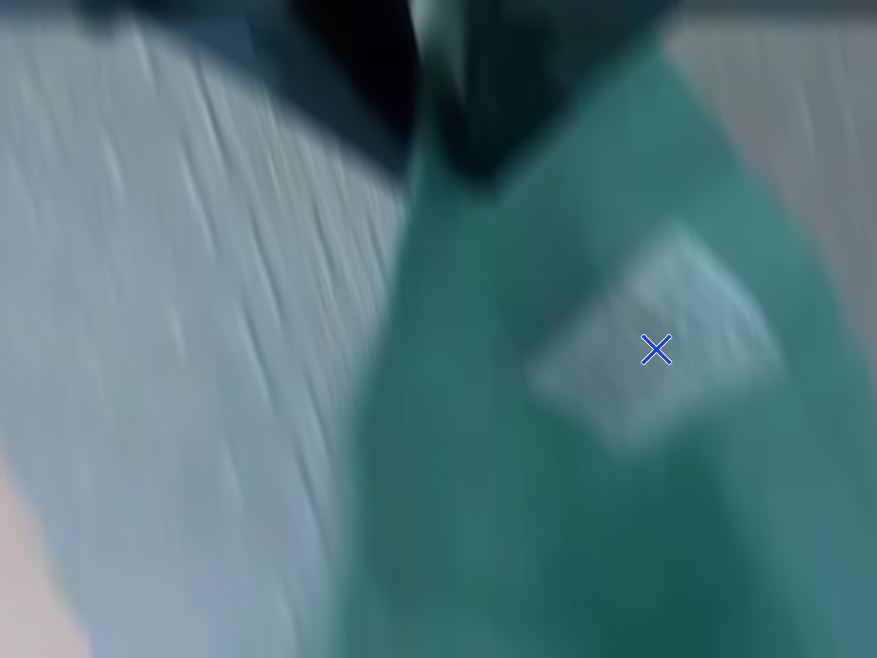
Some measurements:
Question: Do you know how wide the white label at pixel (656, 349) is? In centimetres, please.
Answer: 7 centimetres.

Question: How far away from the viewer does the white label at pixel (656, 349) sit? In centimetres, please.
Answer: 24 centimetres.

